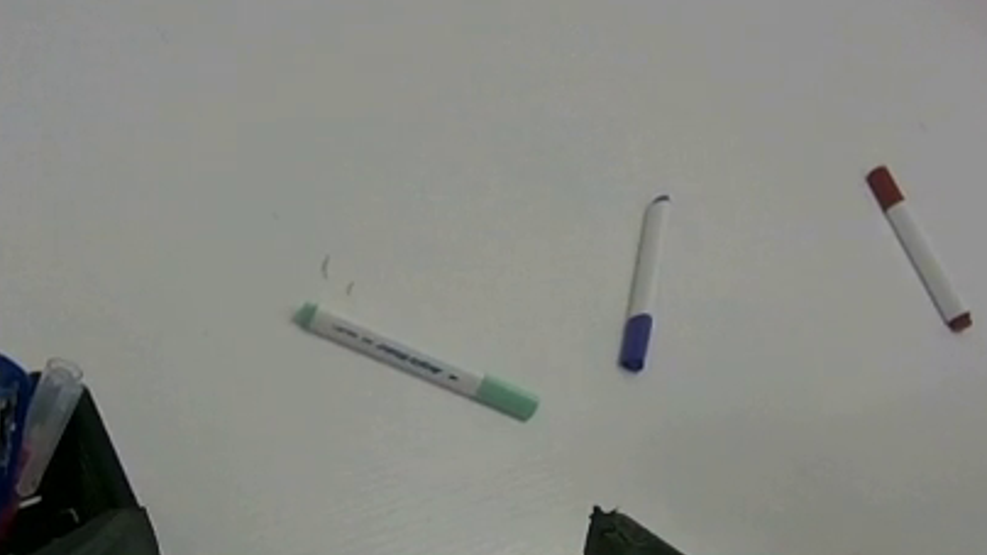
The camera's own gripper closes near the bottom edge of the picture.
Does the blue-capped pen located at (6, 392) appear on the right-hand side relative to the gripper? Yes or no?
No
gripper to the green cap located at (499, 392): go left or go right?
Right
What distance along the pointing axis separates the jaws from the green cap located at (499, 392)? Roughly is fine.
9 in
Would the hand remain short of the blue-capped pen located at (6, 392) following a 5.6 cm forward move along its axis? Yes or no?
Yes
